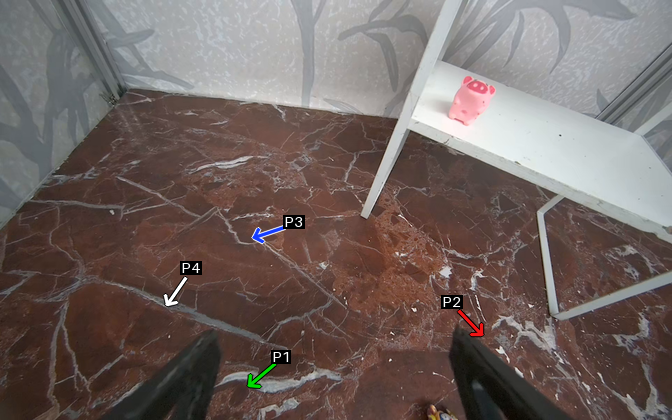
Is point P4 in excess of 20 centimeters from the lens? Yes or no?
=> yes
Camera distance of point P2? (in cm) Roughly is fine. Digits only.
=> 29
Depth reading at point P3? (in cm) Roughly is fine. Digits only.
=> 32
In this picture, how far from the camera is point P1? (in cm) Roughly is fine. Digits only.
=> 22
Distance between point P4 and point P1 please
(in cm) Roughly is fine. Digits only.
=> 12
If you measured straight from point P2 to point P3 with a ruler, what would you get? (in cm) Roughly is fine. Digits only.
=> 31
